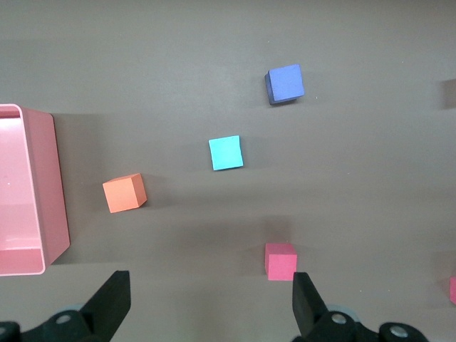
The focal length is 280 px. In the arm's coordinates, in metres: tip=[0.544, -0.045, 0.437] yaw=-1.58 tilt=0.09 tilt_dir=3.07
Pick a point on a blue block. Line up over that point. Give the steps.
Blue block: at (283, 81)
Where the gripper would land: (226, 166)
Error right in the picture: about 0.112 m
Error up in the picture: about 0.167 m
Picture right, in the arm's axes = (cos(yaw), sin(yaw)) = (cos(-1.58), sin(-1.58)) = (-0.009, -1.000)
Picture up, in the arm's axes = (-sin(yaw), cos(yaw)) = (1.000, -0.009)
Move = error right * picture right + error up * picture up = 0.112 * (-0.009, -1.000) + 0.167 * (1.000, -0.009) = (0.166, -0.114) m
New position = tip + move = (0.544, -0.045) + (0.166, -0.114) = (0.710, -0.159) m
Length of the move = sqrt(0.166^2 + (-0.114)^2) = 0.201 m
Lined up to begin with (within 0.02 m)? 0.201 >= 0.02, so no
